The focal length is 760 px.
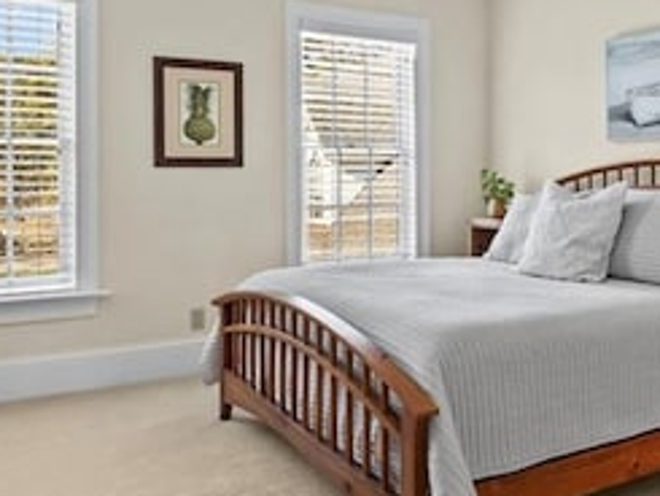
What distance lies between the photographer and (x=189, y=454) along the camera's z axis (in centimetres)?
327

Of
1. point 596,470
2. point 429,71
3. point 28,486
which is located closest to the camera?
point 596,470

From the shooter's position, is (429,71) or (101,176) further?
(429,71)

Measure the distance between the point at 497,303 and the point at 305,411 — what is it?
2.67ft

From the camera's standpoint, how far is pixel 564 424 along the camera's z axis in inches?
95.2

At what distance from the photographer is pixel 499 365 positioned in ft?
7.57

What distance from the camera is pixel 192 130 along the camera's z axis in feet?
14.4

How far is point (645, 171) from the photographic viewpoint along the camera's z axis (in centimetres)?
411

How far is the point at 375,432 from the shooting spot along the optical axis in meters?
2.36

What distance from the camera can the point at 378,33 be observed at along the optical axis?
4905 millimetres

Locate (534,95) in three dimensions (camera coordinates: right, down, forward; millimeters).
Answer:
(1376, -1027, 4912)

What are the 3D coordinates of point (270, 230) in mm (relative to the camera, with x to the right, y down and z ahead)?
(-352, -124, 4690)

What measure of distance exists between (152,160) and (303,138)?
38.1 inches

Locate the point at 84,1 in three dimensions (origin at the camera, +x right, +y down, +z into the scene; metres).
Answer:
(-1.31, -1.34, 4.06)

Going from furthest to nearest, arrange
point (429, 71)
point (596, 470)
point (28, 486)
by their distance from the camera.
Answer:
point (429, 71), point (28, 486), point (596, 470)

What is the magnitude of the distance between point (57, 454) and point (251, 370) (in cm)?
85

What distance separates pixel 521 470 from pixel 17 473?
6.48ft

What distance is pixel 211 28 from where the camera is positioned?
439 cm

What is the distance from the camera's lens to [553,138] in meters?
4.76

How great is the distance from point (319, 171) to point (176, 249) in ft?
3.44

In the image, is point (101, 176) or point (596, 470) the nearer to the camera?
point (596, 470)

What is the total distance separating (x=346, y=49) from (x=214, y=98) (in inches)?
39.1

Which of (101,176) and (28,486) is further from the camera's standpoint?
(101,176)
